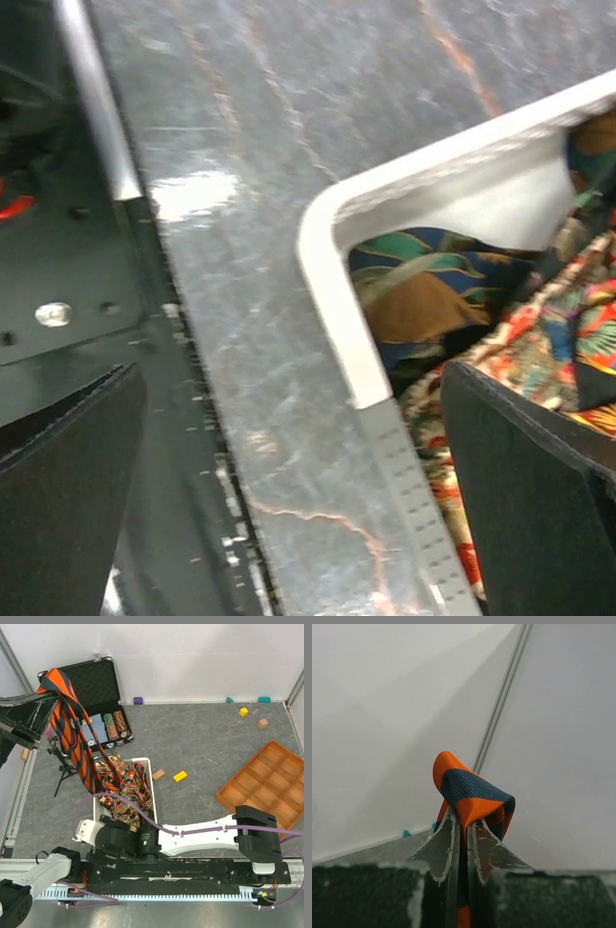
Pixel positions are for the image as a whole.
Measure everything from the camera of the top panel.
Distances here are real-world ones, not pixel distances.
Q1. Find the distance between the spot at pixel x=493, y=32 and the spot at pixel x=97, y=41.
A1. Straight line: 178 millimeters.

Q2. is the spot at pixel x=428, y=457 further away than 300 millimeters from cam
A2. Nope

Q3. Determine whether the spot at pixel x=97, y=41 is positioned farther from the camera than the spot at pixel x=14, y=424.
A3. Yep

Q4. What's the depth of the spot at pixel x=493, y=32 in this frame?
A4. Depth: 259 millimeters.

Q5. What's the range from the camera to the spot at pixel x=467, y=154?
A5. That's 176 millimeters.

